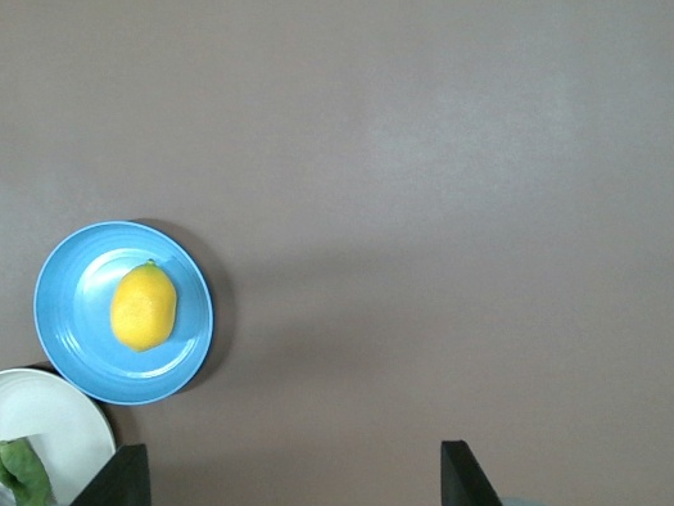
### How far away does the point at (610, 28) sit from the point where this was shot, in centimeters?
That's 47.3 cm.

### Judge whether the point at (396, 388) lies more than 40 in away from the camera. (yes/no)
No.

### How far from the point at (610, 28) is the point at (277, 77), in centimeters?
Estimated: 32.0 cm.

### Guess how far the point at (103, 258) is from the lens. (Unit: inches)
The depth is 20.9 in.

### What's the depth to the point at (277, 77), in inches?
That's 19.9 in.

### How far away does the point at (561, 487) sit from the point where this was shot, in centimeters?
51.5 cm, roughly.

